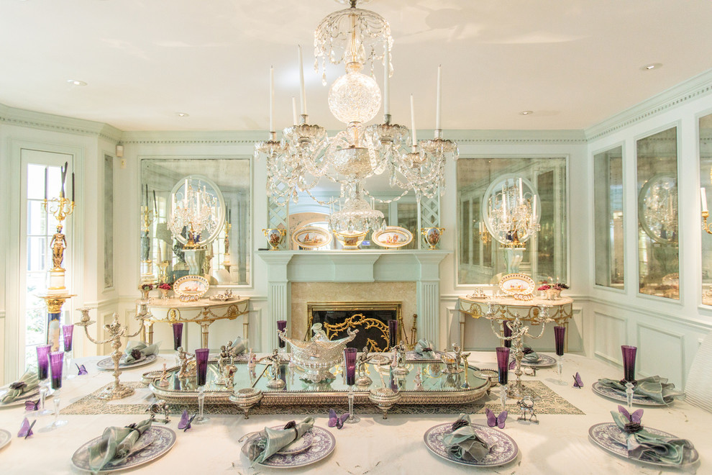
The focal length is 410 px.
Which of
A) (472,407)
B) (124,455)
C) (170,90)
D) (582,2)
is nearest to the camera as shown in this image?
(124,455)

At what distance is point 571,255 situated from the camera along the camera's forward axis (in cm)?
413

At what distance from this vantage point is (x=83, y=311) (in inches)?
67.0

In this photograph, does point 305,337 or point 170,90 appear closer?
point 170,90

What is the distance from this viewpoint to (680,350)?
3.02 metres

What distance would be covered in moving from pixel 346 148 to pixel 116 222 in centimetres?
339

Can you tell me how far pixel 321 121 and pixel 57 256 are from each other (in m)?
2.43

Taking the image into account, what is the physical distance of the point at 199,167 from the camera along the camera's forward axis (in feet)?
13.8

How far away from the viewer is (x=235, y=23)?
2145mm

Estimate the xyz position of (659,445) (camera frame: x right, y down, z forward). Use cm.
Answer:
(87, 60, 119)

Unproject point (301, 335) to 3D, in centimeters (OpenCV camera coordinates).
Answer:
(-53, 95, 405)

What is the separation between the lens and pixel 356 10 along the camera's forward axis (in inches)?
64.8

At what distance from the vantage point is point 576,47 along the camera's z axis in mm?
2400

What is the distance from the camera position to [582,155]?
4152 mm

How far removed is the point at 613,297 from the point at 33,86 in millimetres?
4990

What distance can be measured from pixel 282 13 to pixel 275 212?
2.32m

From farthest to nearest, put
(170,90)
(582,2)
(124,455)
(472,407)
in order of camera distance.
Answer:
1. (170,90)
2. (582,2)
3. (472,407)
4. (124,455)

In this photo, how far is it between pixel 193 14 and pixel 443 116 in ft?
7.50

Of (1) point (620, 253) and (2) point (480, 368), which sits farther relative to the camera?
(1) point (620, 253)

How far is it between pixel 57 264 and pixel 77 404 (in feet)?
6.87

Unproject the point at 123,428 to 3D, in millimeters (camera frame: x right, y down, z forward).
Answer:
(-716, 588, 1275)

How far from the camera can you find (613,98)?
3230 millimetres
